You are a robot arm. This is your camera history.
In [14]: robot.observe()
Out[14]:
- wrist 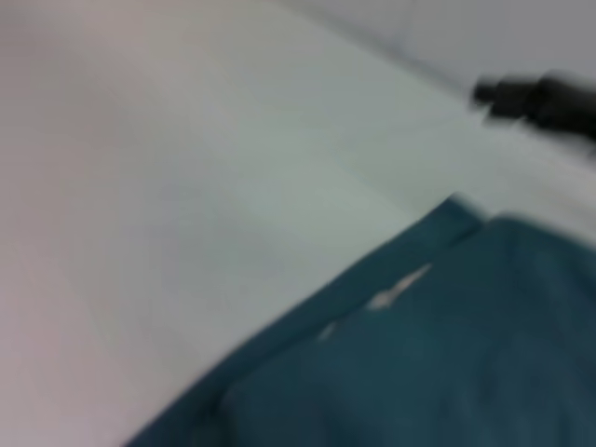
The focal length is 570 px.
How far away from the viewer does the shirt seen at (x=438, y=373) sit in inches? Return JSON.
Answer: {"answer_in": 16}
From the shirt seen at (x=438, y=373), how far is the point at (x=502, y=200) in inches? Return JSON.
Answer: {"answer_in": 15}
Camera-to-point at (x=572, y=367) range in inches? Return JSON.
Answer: {"answer_in": 18}
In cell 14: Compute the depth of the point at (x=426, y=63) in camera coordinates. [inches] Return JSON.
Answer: {"answer_in": 39}
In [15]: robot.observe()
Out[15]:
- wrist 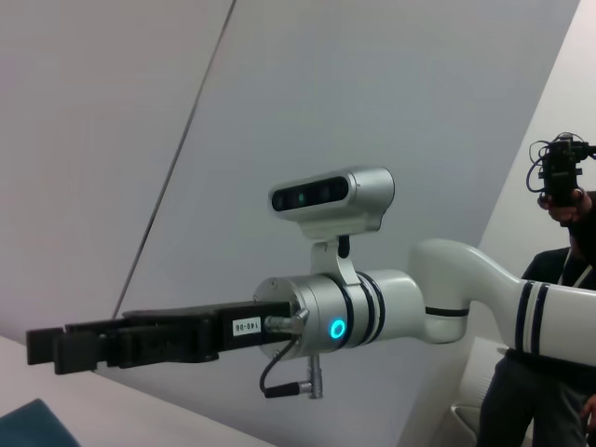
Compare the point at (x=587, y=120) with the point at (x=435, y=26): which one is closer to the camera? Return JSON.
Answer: {"answer": "point at (x=435, y=26)"}
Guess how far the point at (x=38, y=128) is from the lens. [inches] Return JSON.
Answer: {"answer_in": 27}
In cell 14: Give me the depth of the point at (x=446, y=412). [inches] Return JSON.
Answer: {"answer_in": 15}
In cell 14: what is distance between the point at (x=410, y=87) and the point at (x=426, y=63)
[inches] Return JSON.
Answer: {"answer_in": 2}
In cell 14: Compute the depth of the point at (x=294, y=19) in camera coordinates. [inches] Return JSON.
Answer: {"answer_in": 45}
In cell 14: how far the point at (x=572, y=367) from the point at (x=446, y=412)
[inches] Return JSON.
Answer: {"answer_in": 6}
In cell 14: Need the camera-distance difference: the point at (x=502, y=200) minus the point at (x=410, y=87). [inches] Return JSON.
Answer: {"answer_in": -10}
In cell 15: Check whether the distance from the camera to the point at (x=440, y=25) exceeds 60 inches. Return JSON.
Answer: {"answer": false}
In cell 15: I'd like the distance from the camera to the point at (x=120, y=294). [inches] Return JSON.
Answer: {"answer_in": 28}
